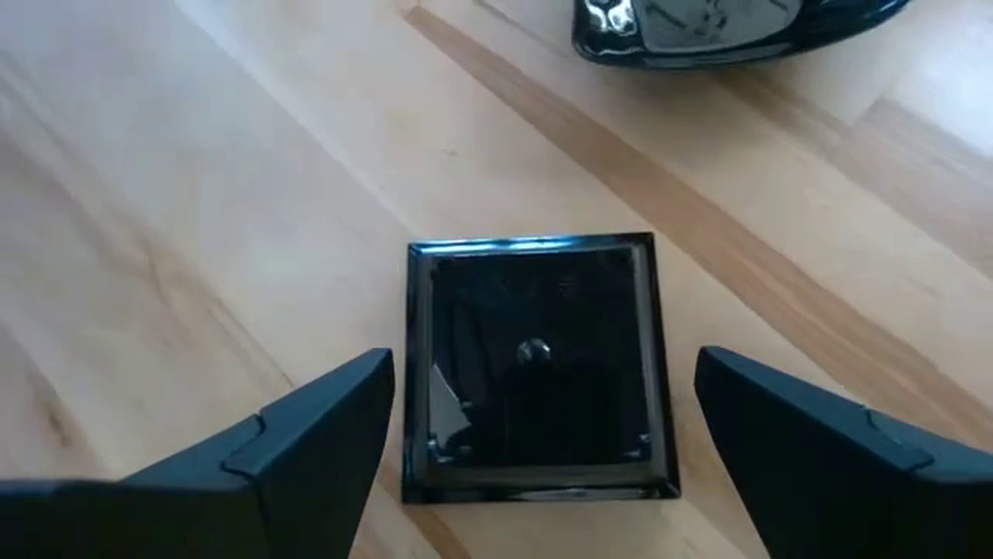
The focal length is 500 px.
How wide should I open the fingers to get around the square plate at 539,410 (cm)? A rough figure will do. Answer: 6 centimeters
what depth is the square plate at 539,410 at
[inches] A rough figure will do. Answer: 4 inches
